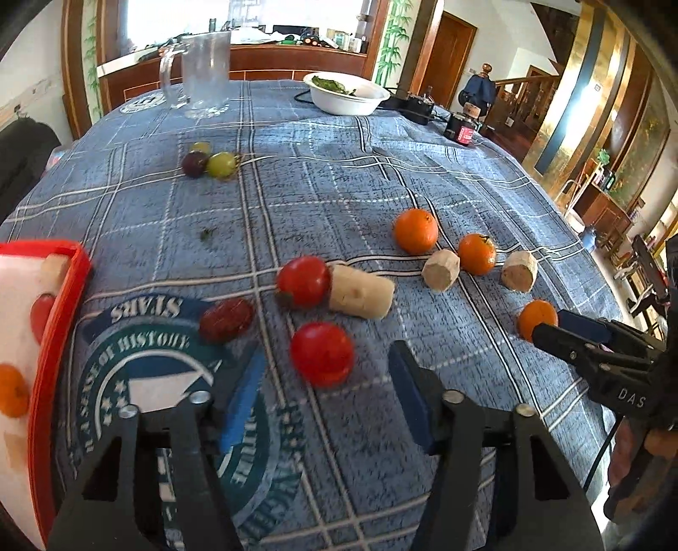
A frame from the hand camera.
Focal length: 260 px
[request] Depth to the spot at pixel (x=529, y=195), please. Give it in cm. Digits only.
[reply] 33
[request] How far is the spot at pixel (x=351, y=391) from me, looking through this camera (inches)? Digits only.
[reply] 5
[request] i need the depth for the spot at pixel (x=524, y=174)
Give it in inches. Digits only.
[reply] 14
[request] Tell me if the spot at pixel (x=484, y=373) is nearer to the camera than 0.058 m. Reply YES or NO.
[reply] NO.
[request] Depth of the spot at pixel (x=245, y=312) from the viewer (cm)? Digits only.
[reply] 13
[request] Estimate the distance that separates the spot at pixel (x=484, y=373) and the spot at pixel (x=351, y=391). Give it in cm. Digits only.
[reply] 9
